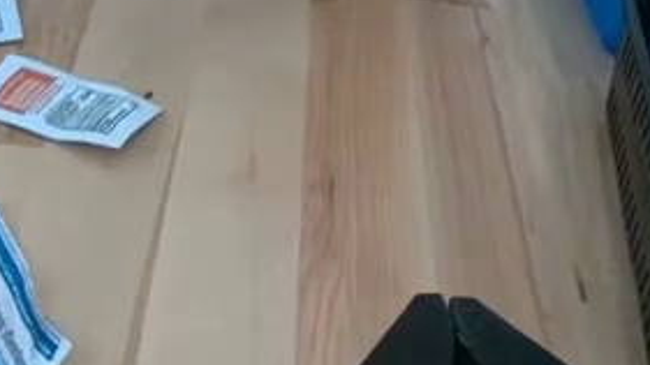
**Question:** Between the surface at 93,82 and the surface at 371,109, what's the distance? Answer in inches. Number only.
**Answer:** 4.0

**Question:** Distance, the surface at 33,322 to the surface at 269,12? Answer in inches. Number only.
**Answer:** 6.5

**Question:** What's the camera depth reading for the surface at 269,12? Answer in inches. Number only.
**Answer:** 12.6

